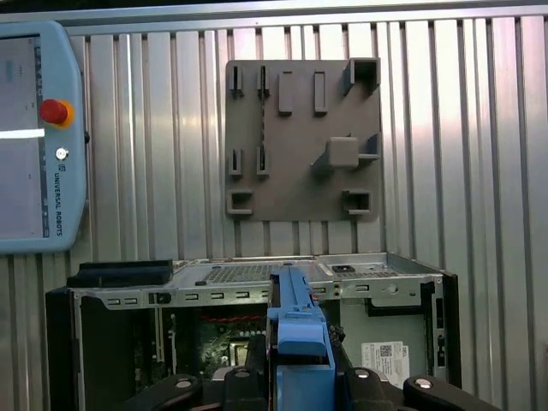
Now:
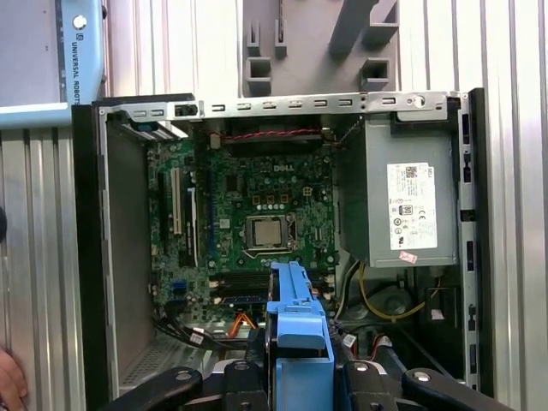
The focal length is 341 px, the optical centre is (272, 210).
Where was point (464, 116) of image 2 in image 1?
[438, 300]
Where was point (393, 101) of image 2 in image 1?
[366, 288]
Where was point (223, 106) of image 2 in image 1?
[196, 295]
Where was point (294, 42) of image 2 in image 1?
[277, 162]
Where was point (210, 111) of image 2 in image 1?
[183, 300]
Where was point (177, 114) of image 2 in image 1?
[151, 301]
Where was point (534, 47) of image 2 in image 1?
[516, 167]
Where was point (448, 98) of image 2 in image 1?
[422, 285]
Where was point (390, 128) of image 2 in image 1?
[365, 308]
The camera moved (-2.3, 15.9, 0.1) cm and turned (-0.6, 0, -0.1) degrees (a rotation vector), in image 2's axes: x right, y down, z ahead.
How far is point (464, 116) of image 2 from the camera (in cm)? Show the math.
In image 1: (438, 300)
Lens distortion: small
With the camera's turn undone = (438, 300) rotated by (0.6, 0, 0.1) degrees = (437, 296)
Shift in y = 296 − 116 = 180 px
Pixels from centre = 296 − 210 = 86 px
Depth = (focal length × move down − pixels from centre × move ahead) / shift = (341 × 15.9 − 86 × 0.1) / 180 = (5421.9 − 8.6) / 180 = 5413.3 / 180 = 30.1 cm
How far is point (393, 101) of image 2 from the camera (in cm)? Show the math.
In image 1: (366, 288)
Lens distortion: small
With the camera's turn undone = (366, 288) rotated by (0.6, 0, 0.1) degrees = (366, 284)
Shift in y = 284 − 101 = 183 px
Pixels from centre = 284 − 210 = 74 px
Depth = (focal length × move down − pixels from centre × move ahead) / shift = (341 × 15.9 − 74 × 0.1) / 183 = (5421.9 − 7.4) / 183 = 5414.5 / 183 = 29.6 cm
